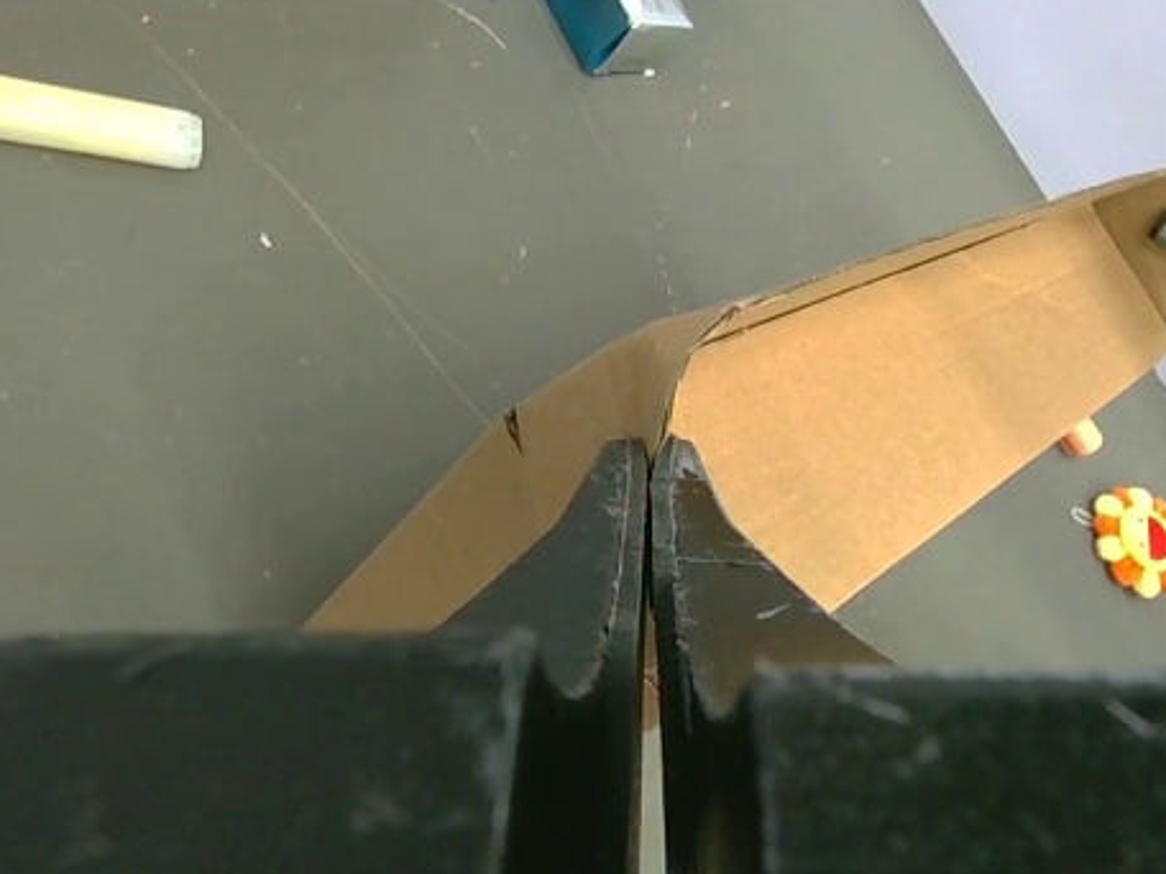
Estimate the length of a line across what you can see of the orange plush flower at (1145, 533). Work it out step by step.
True size ≈ 6.5 cm
Edges: (1145, 489), (1145, 596)
Apparent size = 596 - 489 = 107 px
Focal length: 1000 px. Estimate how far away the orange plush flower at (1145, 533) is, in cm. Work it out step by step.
Depth = focal length × true size / apparent size = 1000 × 6.5 / 107 = 60.7 cm
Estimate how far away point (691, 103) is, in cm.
56.8
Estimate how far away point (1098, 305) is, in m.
0.317
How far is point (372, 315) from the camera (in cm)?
39.4
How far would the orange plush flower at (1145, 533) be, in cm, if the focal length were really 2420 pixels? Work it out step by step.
Depth = focal length × true size / apparent size = 2420 × 6.5 / 107 = 147.0 cm
